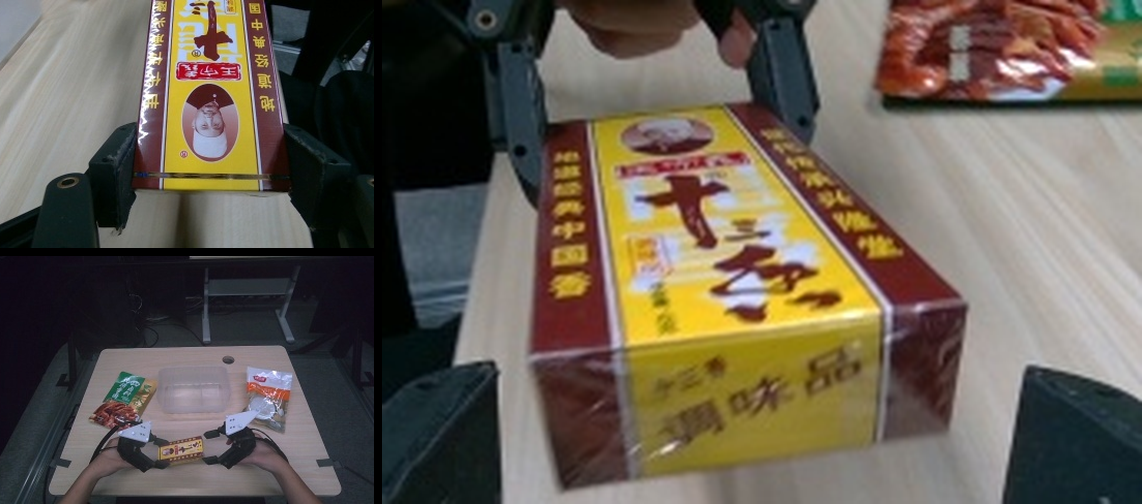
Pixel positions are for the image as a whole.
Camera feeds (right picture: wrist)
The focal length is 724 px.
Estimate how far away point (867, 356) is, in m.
0.102
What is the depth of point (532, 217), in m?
0.306
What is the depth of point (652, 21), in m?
0.256
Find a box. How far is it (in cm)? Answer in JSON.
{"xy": [735, 337], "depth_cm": 9.8}
